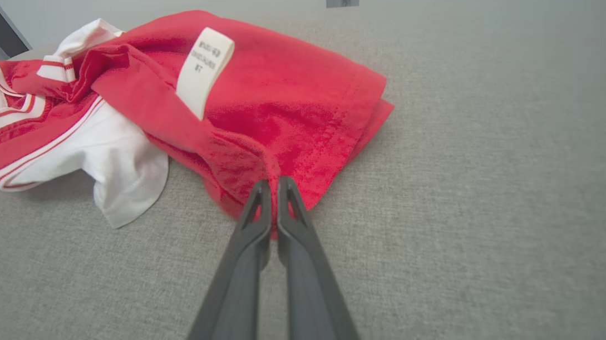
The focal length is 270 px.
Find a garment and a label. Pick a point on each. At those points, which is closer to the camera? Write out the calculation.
Garment: at (270, 90), depth ~ 14.1 cm
Label: at (205, 70), depth ~ 10.7 cm
Depths: 10.7 < 14.1
Closer to the camera: label
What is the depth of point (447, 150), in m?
0.146
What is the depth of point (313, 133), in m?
0.136
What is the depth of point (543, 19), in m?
0.219
